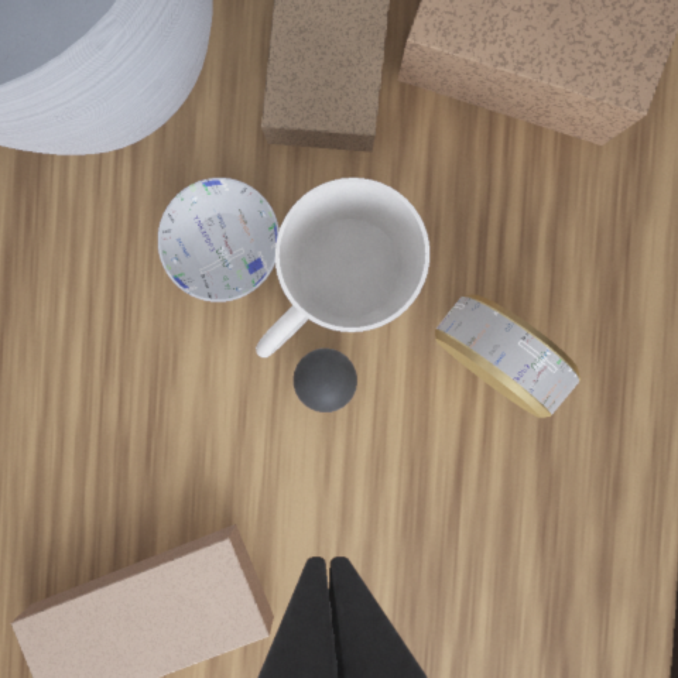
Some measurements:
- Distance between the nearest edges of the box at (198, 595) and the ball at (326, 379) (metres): 0.101
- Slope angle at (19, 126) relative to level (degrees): 87
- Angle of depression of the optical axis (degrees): 89
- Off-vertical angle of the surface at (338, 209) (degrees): 8
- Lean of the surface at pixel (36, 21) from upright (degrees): 90
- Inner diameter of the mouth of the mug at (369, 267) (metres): 0.082
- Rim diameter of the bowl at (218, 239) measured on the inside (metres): 0.079
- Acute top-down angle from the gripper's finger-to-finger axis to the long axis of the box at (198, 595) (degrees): 22
